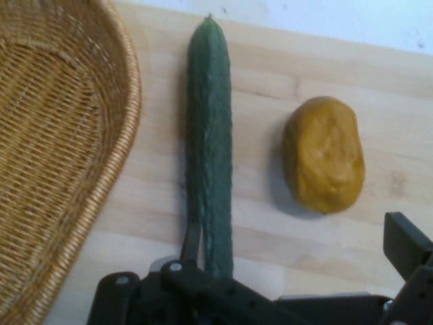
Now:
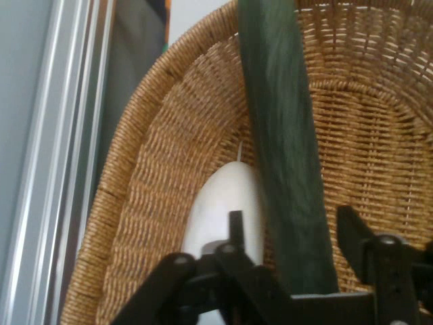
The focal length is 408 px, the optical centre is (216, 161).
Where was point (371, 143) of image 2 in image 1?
[55, 103]
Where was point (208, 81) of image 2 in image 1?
out of view
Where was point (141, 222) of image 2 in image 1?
out of view
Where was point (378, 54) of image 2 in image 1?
[84, 35]
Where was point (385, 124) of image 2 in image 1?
[71, 91]
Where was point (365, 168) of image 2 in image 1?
[42, 120]
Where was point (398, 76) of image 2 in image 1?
[93, 57]
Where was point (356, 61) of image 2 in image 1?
[69, 35]
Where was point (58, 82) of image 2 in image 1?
out of view
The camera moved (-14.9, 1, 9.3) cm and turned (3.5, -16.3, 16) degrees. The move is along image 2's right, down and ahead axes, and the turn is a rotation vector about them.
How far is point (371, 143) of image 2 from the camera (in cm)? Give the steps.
In image 1: (55, 103)
Lens distortion: small
Without the rotation = (55, 103) rotated by (-3.5, 16.3, -16) degrees = (172, 159)
Disparity in x = 172 - 371 = -199 px
Pixels from centre = 172 - 216 = -44 px
Depth = (focal length * move right - pixels from centre * move ahead) / disparity = (408 * (-14.9) - (-44) * 9.3) / (-199) = (-6079.2 - (-409.2)) / (-199) = -5670 / (-199) = 28.5 cm
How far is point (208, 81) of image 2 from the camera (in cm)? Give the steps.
In image 1: out of view, so can't triangulate
Depth by eye ≈ 31.1 cm
